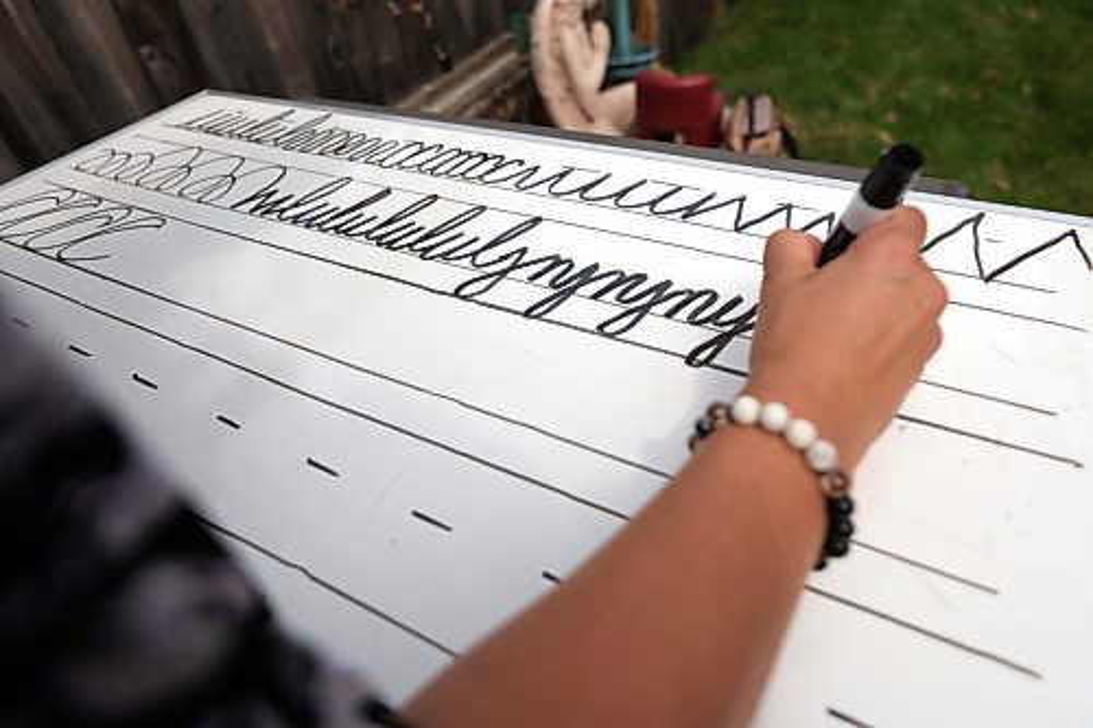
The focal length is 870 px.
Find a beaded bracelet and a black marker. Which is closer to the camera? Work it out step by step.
Beaded bracelet: at (798, 442), depth ≈ 28.1 cm
Black marker: at (875, 197), depth ≈ 33.3 cm
Comparison: 28.1 < 33.3
Closer to the camera: beaded bracelet
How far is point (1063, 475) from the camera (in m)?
0.317
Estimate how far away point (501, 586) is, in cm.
31.3
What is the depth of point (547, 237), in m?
0.474
